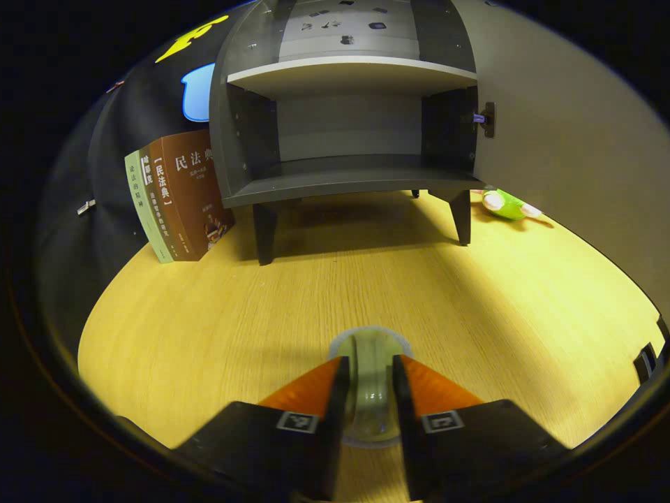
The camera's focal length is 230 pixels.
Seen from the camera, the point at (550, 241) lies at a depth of 302mm.
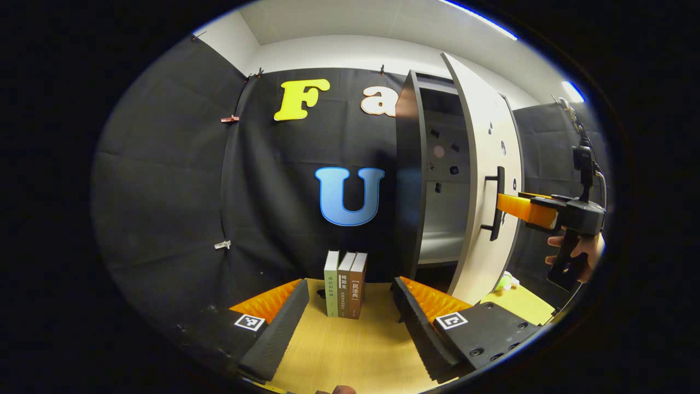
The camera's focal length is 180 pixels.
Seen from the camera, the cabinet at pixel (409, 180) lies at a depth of 524mm.
